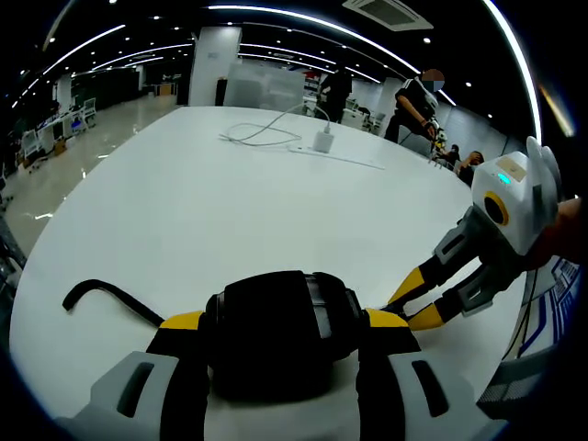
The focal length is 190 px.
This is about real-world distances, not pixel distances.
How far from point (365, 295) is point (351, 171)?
1.077ft

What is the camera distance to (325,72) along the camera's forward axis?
15.556 ft

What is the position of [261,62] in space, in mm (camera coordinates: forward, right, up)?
(4454, -888, 5046)

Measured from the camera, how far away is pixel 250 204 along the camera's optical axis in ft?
0.839

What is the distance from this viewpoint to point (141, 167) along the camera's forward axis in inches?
10.69

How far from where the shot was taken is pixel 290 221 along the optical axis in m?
0.246

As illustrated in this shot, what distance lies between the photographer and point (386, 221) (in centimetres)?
29.9

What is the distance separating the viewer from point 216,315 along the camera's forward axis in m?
0.079

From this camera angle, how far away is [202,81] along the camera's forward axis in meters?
3.254

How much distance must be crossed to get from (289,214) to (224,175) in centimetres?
13.1

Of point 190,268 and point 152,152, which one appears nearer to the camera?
point 190,268

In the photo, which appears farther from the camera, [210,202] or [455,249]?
[210,202]

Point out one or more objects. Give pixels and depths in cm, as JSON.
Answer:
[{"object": "case", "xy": [275, 308], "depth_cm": 7.2}]

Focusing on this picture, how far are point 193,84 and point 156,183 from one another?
190.42 inches

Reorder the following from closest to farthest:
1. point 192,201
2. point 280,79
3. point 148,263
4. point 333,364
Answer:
point 333,364
point 148,263
point 192,201
point 280,79

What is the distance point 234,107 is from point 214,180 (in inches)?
30.59

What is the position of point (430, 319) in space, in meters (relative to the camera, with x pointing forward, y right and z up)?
(0.122, 0.123, -0.084)

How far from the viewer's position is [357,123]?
3.614 m
